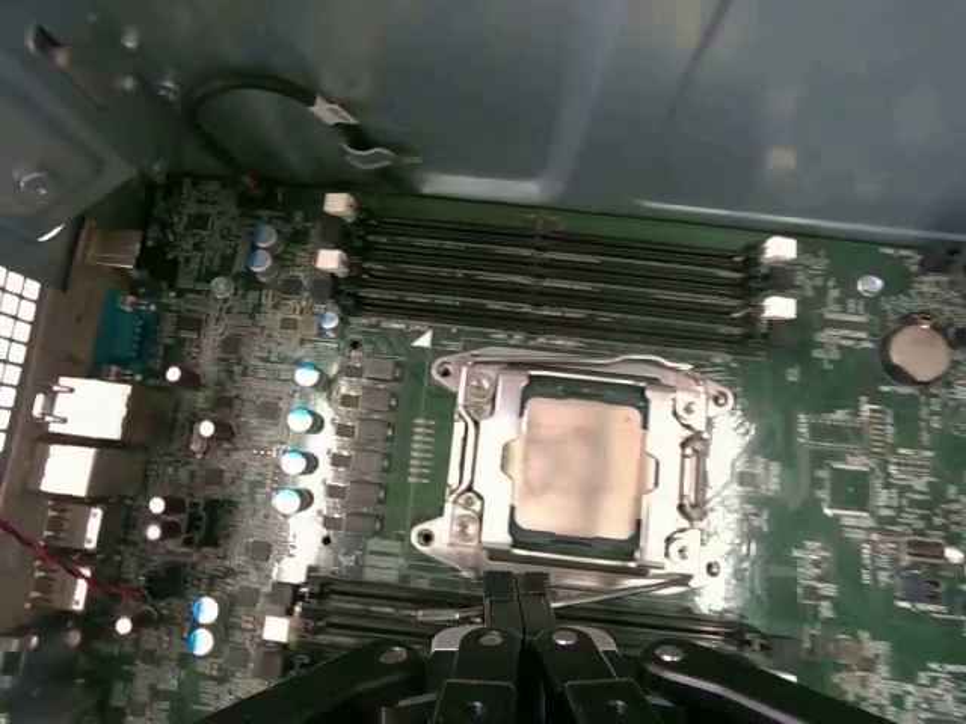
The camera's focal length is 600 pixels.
Edge to edge, the coin battery spans one inch.
Taking depth into account, the thin locking lever at (669, 582) and the cpu cover at (479, 445) are three inches apart.
The camera sees the coin battery at a depth of eight inches.
